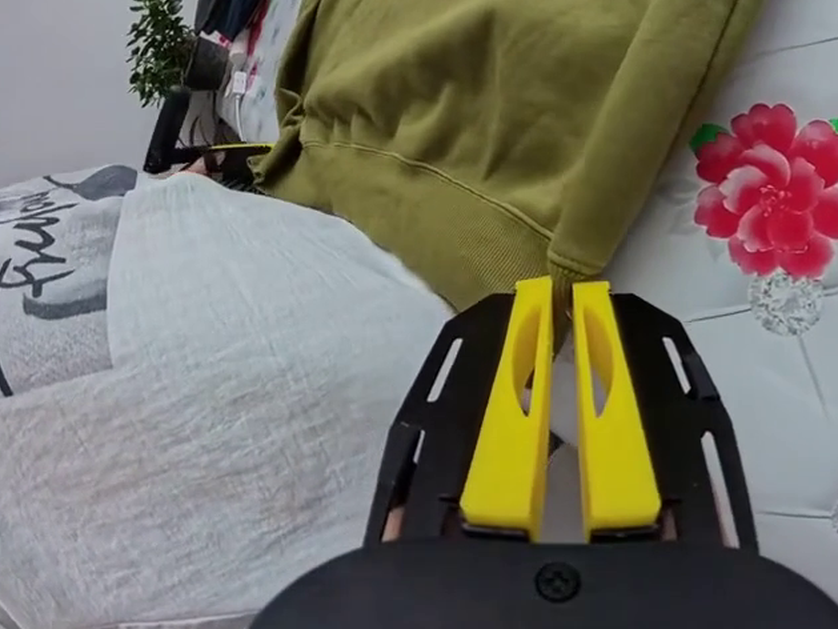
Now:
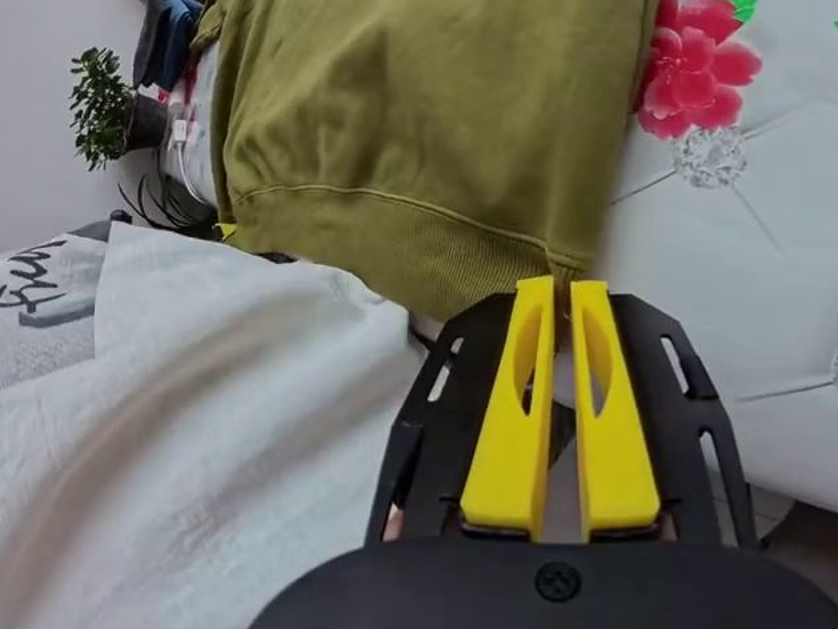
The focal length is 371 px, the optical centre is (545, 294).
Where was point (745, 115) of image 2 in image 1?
[831, 270]
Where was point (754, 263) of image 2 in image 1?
[797, 409]
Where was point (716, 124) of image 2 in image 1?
[801, 273]
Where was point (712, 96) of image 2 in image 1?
[805, 242]
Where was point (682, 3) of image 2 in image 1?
[801, 128]
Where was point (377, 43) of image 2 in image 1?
moved
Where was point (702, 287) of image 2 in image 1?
[746, 416]
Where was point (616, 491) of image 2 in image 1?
on the gripper
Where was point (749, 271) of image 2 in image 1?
[790, 414]
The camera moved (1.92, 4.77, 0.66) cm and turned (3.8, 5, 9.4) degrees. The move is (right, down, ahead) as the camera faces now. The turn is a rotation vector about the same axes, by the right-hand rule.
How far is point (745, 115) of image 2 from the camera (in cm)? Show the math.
Match in image 1: (831, 270)
Lens distortion: too large to triangulate
Depth by eye ≈ 11.4 cm
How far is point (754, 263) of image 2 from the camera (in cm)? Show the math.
Match in image 1: (797, 409)
Lens distortion: too large to triangulate
Depth by eye ≈ 11.9 cm
